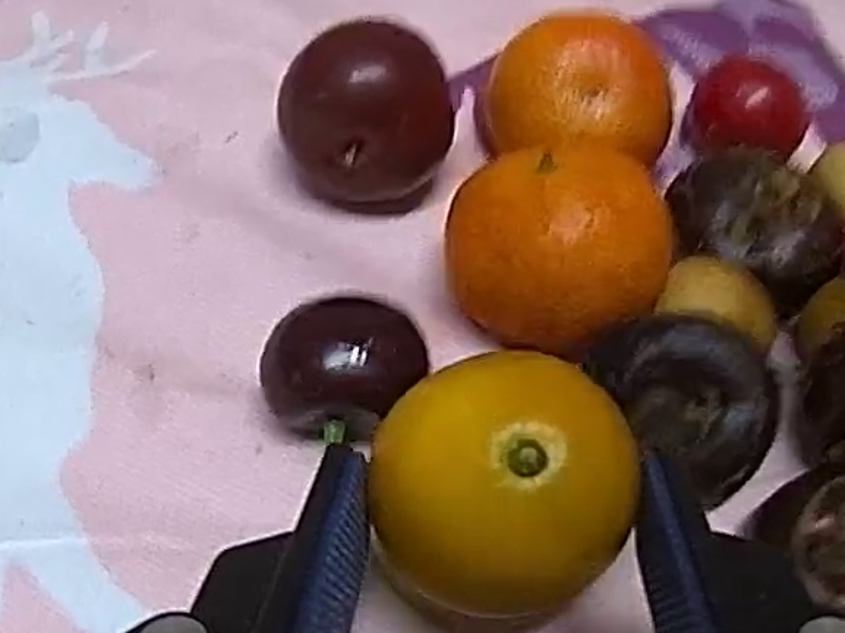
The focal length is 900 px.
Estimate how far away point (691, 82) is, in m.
0.245
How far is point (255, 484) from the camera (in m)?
0.150
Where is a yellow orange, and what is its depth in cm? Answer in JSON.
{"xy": [504, 478], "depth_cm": 10.4}
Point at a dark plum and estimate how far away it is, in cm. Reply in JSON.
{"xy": [343, 359], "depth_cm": 14.7}
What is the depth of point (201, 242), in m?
0.183
